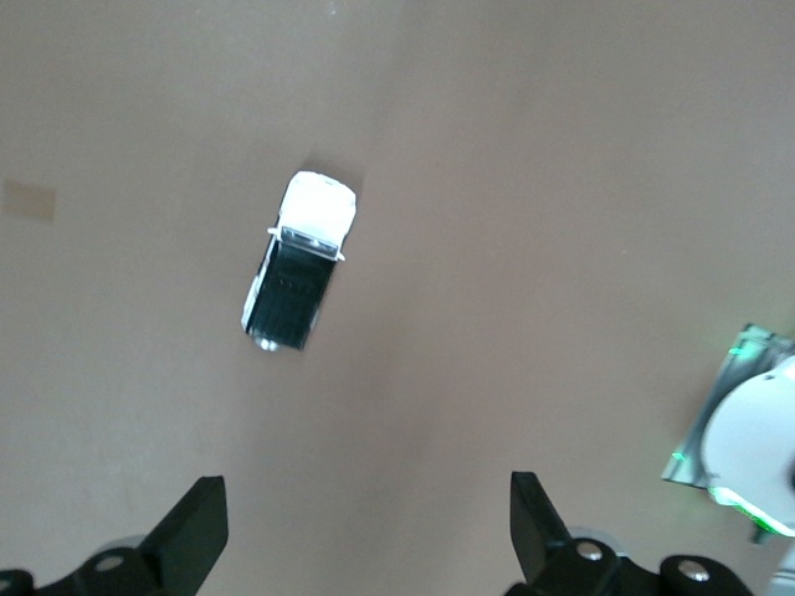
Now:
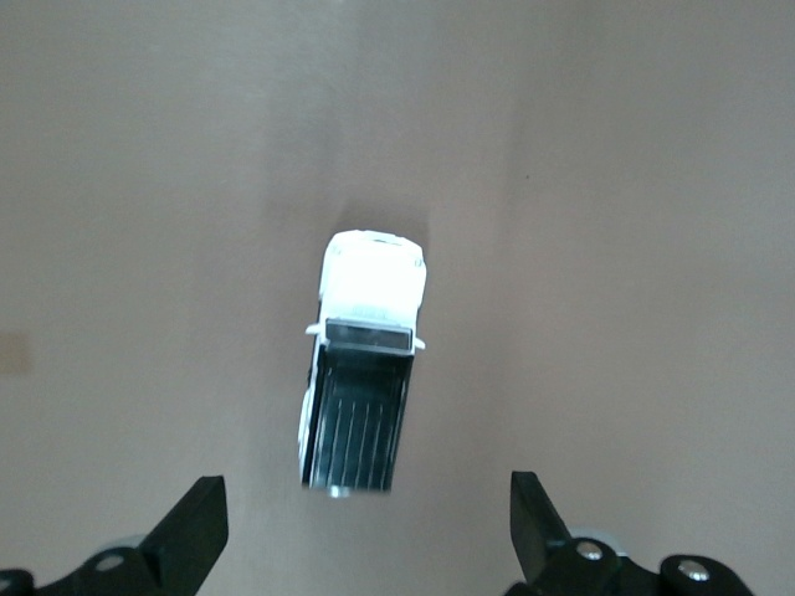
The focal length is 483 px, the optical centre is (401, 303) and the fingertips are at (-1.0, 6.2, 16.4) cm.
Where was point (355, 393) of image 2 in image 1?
[292, 278]
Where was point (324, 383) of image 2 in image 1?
[273, 267]
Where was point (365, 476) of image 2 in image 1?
[289, 336]
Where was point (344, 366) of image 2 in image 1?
[289, 258]
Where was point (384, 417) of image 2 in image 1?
[309, 298]
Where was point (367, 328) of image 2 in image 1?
[308, 238]
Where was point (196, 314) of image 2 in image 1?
[187, 206]
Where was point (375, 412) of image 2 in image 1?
[303, 293]
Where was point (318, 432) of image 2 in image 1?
[262, 298]
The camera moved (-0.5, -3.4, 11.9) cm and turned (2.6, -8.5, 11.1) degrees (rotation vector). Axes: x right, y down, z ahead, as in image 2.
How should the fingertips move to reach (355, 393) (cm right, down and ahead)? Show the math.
Same point in image 1: (292, 278)
Lens distortion: small
With the camera's turn undone = (292, 278) rotated by (-2.6, 8.5, -11.1) degrees = (364, 314)
Shift in y = 314 - 393 = -79 px
Pixels from centre = 314 - 303 = 11 px
Depth = (focal length * move down - pixels from centre * move ahead) / shift = (483 * (-3.4) - 11 * 11.9) / (-79) = (-1642.2 - 130.9) / (-79) = -1773.1 / (-79) = 22.4 cm
Right of the camera = (x - centre x) * depth / focal length = (355 - 401) * 22.4 / 483 = -2.1 cm
Down from the camera = (y - centre y) * depth / focal length = (393 - 303) * 22.4 / 483 = 4.2 cm
Offset = (right, down, depth) - fingertips = (-2.1, 4.2, 22.4) - (-1.0, 6.2, 16.4) = (-1.1, -2.0, 6.0) cm
Between the fingers? no
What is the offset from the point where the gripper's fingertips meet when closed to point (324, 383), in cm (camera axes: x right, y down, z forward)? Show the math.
Same point in image 1: (273, 267)
Lens distortion: small
With the camera's turn undone = (273, 267) rotated by (-2.6, 8.5, -11.1) degrees = (345, 307)
Shift in y = 307 - 383 = -76 px
Pixels from centre = 307 - 303 = 4 px
Depth = (focal length * move down - pixels from centre * move ahead) / shift = (483 * (-3.4) - 4 * 11.9) / (-76) = (-1642.2 - 47.6) / (-76) = -1689.8 / (-76) = 22.2 cm
Right of the camera = (x - centre x) * depth / focal length = (324 - 401) * 22.2 / 483 = -3.5 cm
Down from the camera = (y - centre y) * depth / focal length = (383 - 303) * 22.2 / 483 = 3.7 cm
Offset = (right, down, depth) - fingertips = (-3.5, 3.7, 22.2) - (-1.0, 6.2, 16.4) = (-2.5, -2.5, 5.8) cm
Between the fingers? no
